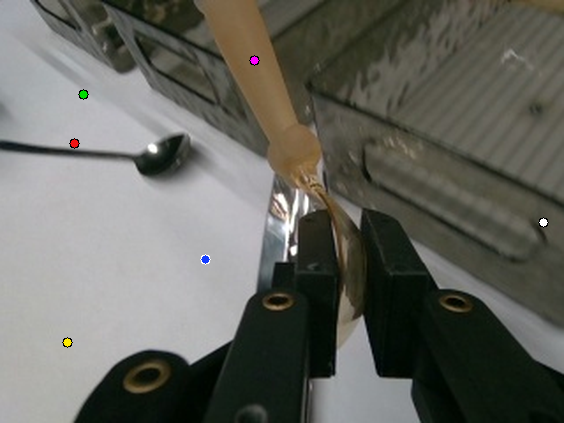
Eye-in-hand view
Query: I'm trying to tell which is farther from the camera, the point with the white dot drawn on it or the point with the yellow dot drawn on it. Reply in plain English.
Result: Ranking the point with the white dot drawn on it and the point with the yellow dot drawn on it by depth, the farther comes out as the point with the yellow dot drawn on it.
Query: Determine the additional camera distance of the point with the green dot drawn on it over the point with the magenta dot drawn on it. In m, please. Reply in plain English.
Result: The depth offset of the point with the green dot drawn on it relative to the point with the magenta dot drawn on it is 0.234 m.
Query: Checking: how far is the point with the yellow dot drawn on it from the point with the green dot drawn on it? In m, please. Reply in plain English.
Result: A straight line from the point with the yellow dot drawn on it to the point with the green dot drawn on it would be 0.227 m long.
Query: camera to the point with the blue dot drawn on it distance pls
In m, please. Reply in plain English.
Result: The distance from the camera to the point with the blue dot drawn on it is 0.223 m.
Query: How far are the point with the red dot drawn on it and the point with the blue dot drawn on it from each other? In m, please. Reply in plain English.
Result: The point with the red dot drawn on it and the point with the blue dot drawn on it are 0.166 m apart.
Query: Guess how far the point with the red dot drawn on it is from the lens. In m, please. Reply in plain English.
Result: The point with the red dot drawn on it is at a depth of 0.308 m.
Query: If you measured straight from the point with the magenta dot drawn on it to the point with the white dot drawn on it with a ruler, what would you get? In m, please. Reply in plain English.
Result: The distance from the point with the magenta dot drawn on it to the point with the white dot drawn on it is 0.112 m.
